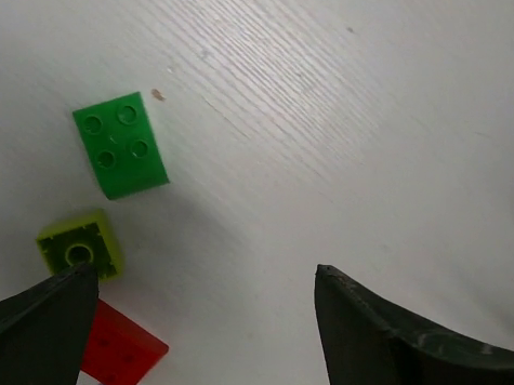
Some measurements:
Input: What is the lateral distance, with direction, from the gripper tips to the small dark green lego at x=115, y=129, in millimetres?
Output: Looks like 42 millimetres to the left.
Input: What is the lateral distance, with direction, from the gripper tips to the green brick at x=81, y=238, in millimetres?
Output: Looks like 61 millimetres to the left.
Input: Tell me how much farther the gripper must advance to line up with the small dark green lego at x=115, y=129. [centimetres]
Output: About 7 centimetres, forward only.
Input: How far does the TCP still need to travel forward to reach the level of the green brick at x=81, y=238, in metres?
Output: Approximately 0.04 metres.
